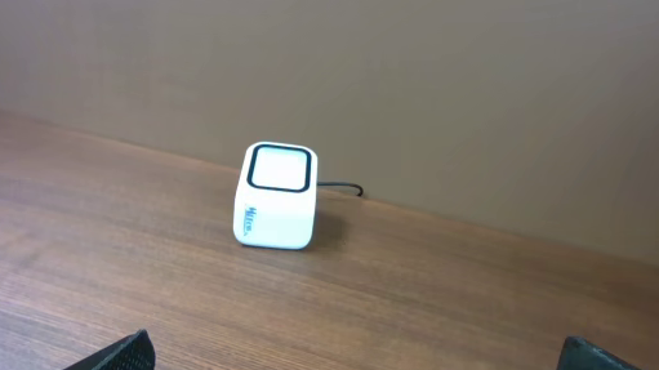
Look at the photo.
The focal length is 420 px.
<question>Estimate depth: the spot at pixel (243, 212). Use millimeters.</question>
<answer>467 mm.</answer>
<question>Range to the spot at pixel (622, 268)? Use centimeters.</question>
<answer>53.1 cm.</answer>
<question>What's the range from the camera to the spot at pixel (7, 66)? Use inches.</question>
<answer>29.7 in.</answer>
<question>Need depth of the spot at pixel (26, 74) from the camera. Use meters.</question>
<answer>0.748 m.</answer>
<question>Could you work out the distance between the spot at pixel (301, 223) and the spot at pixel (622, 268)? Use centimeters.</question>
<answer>43.5 cm.</answer>
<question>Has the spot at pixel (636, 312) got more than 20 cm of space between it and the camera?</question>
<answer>Yep.</answer>
